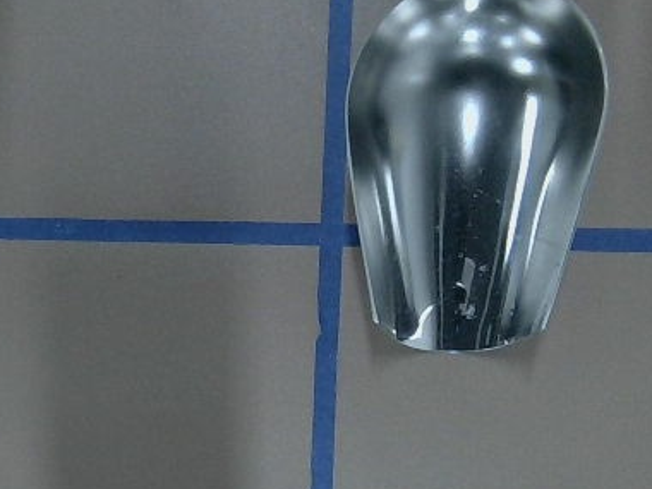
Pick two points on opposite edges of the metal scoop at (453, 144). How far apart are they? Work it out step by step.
Actual span: about 9.5 cm
Edges: (349, 144), (599, 144)
Apparent span = 599 - 349 = 250 px
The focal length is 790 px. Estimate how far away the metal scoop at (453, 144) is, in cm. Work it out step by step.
Distance from the camera = focal length * actual span / apparent span = 790 * 9.5 / 250 = 30.0 cm
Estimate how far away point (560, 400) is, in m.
0.343
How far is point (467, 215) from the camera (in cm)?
31.2
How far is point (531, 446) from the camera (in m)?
0.345
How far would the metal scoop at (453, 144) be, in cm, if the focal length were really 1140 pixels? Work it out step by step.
Distance from the camera = focal length * actual span / apparent span = 1140 * 9.5 / 250 = 43.3 cm
